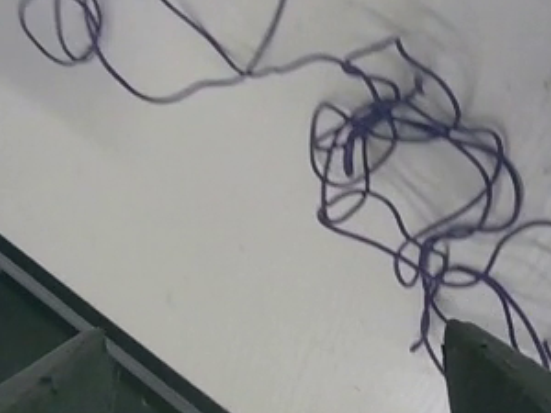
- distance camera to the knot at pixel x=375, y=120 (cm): 28
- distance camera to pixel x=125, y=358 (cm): 43
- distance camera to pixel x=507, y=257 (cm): 27
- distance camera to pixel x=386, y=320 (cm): 31
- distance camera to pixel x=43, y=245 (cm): 43
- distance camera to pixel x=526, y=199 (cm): 25
